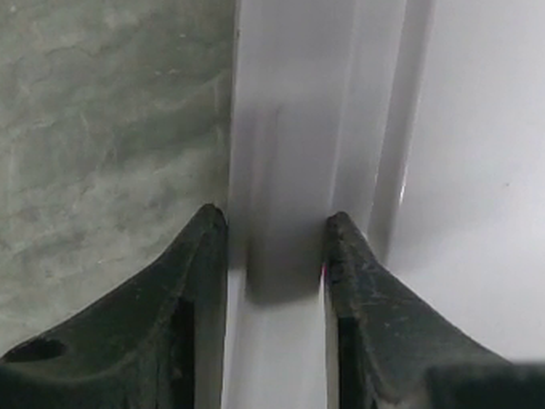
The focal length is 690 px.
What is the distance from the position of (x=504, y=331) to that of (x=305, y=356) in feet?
0.213

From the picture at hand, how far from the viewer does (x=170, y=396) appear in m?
0.085

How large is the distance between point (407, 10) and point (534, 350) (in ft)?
0.380

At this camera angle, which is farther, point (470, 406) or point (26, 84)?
point (26, 84)

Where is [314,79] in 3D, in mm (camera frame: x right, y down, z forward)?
(10, -28, 154)

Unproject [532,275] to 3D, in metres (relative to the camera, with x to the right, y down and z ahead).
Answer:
(0.073, 0.019, 0.190)

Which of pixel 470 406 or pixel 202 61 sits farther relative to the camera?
pixel 202 61

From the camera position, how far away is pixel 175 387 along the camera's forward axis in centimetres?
8.8

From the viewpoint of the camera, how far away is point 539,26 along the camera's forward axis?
0.156m

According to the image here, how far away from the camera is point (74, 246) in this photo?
0.589 feet

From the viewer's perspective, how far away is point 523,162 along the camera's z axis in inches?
6.69

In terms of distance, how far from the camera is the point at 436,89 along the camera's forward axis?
6.33 inches

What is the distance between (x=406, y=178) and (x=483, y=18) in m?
0.043

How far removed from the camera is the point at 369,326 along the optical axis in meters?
0.085

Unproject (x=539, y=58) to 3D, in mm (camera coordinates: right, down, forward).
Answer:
(64, -35, 159)

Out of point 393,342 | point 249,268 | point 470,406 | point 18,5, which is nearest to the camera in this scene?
point 470,406

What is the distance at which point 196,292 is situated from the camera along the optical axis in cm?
10.2

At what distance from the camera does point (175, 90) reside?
0.545ft

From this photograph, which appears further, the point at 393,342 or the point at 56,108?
the point at 56,108

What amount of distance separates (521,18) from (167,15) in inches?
3.23

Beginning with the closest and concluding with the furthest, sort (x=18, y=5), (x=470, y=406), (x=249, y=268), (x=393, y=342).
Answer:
(x=470, y=406)
(x=393, y=342)
(x=18, y=5)
(x=249, y=268)

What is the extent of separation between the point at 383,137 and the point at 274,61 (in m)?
0.034
